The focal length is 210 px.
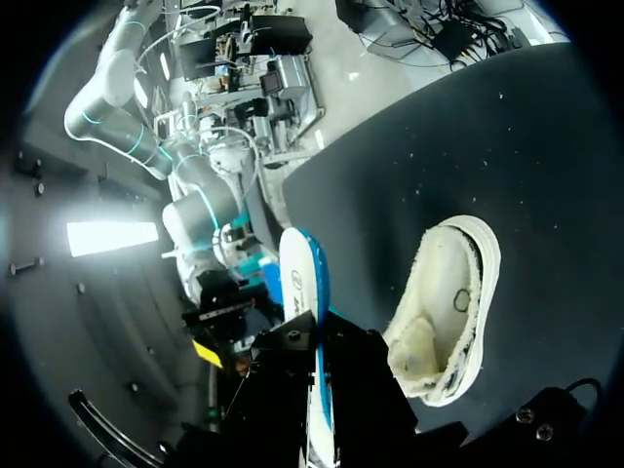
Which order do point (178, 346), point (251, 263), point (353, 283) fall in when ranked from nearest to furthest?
point (353, 283) < point (251, 263) < point (178, 346)

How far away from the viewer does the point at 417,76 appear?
0.636 meters

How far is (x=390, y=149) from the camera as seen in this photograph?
0.225 m

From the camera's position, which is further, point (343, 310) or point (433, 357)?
point (343, 310)

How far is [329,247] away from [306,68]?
1.843 meters

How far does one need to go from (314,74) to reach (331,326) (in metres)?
2.022

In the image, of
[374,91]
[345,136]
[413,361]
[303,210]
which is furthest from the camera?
[374,91]

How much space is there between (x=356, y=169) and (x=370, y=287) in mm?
210

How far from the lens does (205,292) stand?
0.269 m

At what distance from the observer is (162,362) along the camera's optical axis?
2319 mm

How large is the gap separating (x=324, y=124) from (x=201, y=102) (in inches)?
46.12

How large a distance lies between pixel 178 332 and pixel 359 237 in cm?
469.9

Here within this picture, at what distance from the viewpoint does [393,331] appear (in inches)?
6.97

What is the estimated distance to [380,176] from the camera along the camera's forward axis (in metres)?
0.259

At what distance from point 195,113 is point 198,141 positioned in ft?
0.873

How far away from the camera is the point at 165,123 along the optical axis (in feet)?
10.074

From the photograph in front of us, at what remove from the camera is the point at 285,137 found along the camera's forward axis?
8.105 ft

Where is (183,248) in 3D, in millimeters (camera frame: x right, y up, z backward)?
(-266, -17, -348)

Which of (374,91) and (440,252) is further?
(374,91)

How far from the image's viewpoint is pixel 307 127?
176.3 cm

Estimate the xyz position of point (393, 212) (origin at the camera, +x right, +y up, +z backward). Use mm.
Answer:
(100, 36, -258)

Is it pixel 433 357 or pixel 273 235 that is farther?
pixel 273 235

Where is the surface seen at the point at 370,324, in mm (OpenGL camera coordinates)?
(112, -178, -400)
